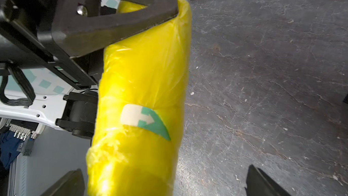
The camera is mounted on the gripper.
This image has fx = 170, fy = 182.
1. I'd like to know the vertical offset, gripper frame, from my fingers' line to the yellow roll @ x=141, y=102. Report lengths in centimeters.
Shift 3.5 centimeters up to line up.
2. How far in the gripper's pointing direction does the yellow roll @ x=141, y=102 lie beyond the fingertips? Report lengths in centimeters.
That'd be 2.4 centimeters.
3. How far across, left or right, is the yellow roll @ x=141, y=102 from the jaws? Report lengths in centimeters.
1.3 centimeters left, approximately.
